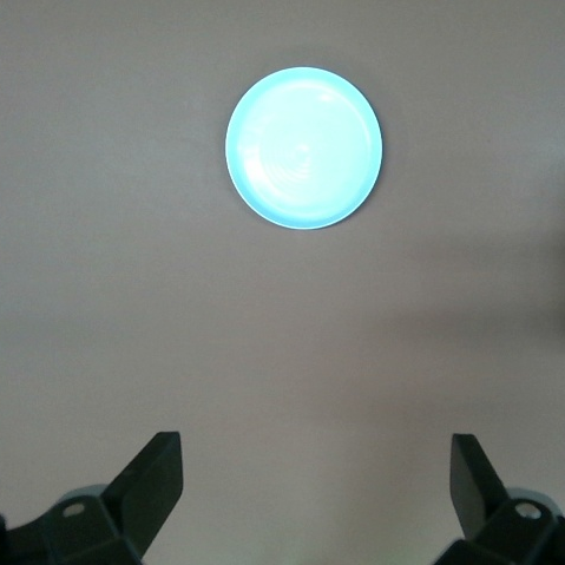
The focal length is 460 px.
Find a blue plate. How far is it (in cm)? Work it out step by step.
Position in the image: (302, 137)
Opposite edges: (303, 67), (303, 228)
Apparent span = 228 − 67 = 161 px
Physical span ≈ 18.4 cm
Distance from the camera = focal length × physical span / apparent span = 460 × 18.4 / 161 = 52.6 cm
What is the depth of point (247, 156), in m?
0.552
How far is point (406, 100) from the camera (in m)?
0.543
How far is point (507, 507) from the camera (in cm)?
10.8
